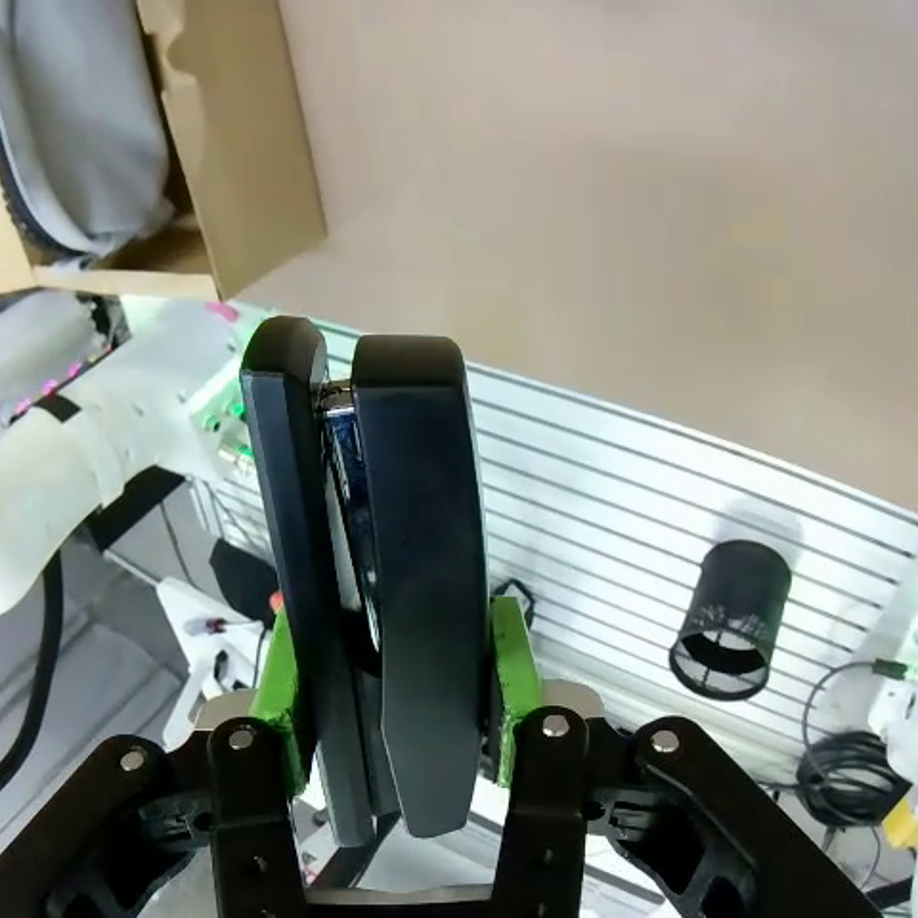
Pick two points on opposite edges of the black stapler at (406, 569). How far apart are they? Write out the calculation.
True size ≈ 3.5 cm
Edge pixels: (282, 588), (484, 558)
Size in the image = sqrt((484 - 282)^2 + (588 - 558)^2) = 204 px
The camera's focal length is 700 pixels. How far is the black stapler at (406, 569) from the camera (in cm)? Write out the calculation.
Depth = focal length * true size / size in the image = 700 * 3.5 / 204 = 12.0 cm
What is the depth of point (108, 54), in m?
0.318
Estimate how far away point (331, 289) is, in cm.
39.3
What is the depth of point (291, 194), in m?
0.336
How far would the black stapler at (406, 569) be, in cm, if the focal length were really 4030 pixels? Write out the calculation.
Depth = focal length * true size / size in the image = 4030 * 3.5 / 204 = 69.1 cm
